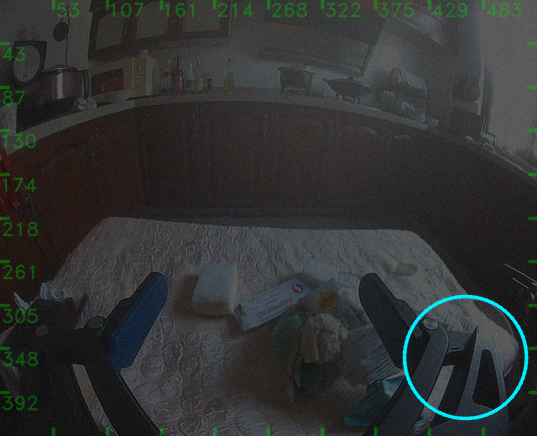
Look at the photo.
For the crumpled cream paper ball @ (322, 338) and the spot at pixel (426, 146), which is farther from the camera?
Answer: The spot at pixel (426, 146)
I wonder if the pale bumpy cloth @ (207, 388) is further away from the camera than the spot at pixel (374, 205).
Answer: No
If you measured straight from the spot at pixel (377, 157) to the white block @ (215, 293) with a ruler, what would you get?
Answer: 4.9 ft
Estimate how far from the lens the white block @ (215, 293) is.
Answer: 1.0 ft
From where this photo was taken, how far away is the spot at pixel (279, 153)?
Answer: 4.4 ft
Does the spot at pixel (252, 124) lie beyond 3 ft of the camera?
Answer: Yes
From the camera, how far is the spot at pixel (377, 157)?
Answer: 4.7 ft
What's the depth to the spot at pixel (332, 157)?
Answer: 4.6 ft
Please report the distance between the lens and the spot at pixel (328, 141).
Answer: 4.4 ft
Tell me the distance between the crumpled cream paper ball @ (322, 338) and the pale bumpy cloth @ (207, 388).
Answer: 0.5 ft
